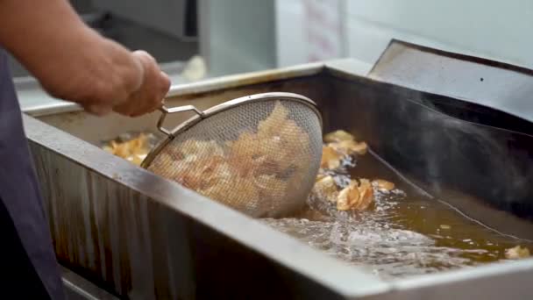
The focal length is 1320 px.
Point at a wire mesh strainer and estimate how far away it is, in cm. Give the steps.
Pixel: (245, 152)
Endpoints: (147, 155), (321, 150)
Span in the image = √((321 - 147)² + (155 - 150)²) = 174 px
Real span ≈ 26.0 cm
Depth = focal length × real span / span in the image = 1320 × 26.0 / 174 = 197.2 cm
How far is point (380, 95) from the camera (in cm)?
226.1
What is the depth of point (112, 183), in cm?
178.4
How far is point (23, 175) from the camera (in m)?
1.727
